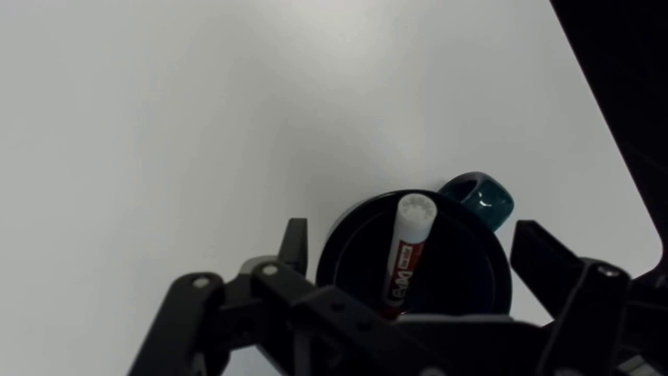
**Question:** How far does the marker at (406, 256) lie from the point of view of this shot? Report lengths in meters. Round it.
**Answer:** The camera is 0.20 meters from the marker at (406, 256).

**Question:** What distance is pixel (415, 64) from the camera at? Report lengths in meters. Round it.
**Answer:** 0.29 meters, roughly.

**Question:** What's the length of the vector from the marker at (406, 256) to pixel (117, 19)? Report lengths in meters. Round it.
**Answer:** roughly 0.27 meters

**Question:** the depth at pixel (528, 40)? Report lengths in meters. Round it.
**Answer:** Depth: 0.29 meters.

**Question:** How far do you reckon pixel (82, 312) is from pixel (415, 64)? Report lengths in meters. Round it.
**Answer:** approx 0.31 meters

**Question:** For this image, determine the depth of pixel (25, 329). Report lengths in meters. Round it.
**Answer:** It's 0.28 meters away.

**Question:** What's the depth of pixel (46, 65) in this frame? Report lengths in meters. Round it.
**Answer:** Maybe 0.28 meters.

